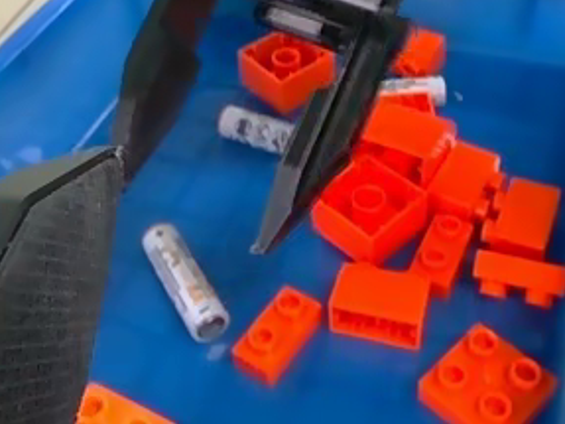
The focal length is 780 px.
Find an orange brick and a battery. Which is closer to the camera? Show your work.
Orange brick: at (485, 387), depth ≈ 22.1 cm
Battery: at (178, 271), depth ≈ 25.8 cm
Compare the depths: 22.1 < 25.8
Closer to the camera: orange brick
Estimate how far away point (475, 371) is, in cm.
22.5
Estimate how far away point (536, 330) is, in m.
0.241
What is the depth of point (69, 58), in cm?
31.1
